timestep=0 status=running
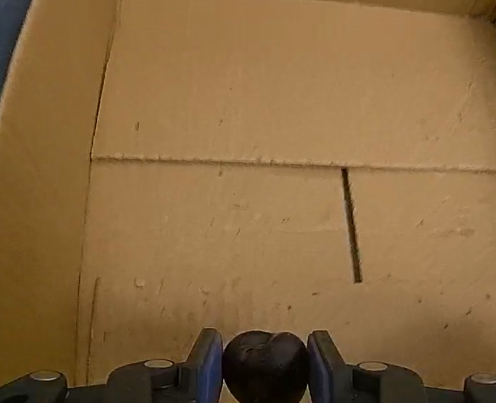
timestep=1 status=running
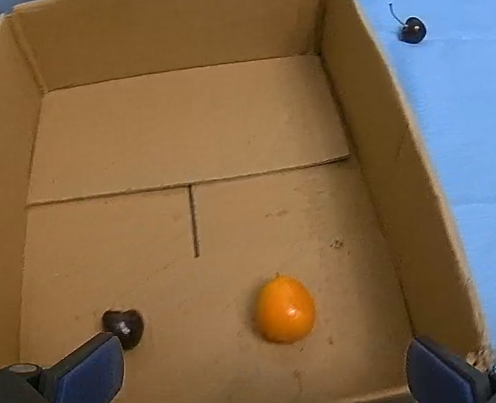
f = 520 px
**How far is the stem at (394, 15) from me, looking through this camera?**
55.0 centimetres

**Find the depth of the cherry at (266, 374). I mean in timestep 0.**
13.8 centimetres

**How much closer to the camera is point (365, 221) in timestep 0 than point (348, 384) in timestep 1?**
4.4 centimetres

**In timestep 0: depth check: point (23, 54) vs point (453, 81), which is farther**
Point (453, 81)

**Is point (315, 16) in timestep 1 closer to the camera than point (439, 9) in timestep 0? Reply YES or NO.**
NO

